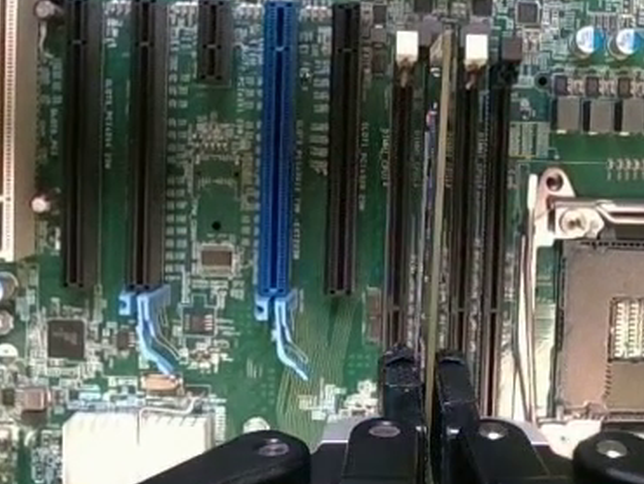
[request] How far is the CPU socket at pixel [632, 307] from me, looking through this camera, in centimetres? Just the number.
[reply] 21.6
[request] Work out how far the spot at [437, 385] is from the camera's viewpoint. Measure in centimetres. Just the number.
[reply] 14.1
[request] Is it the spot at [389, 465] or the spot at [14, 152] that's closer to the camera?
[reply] spot at [389, 465]
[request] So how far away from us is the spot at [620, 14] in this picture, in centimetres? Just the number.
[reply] 20.7
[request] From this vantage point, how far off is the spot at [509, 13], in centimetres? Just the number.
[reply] 20.9
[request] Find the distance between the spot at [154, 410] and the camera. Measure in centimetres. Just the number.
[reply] 22.3
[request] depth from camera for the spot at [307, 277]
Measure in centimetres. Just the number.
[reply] 22.2
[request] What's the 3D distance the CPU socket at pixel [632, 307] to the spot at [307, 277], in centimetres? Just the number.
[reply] 10.5
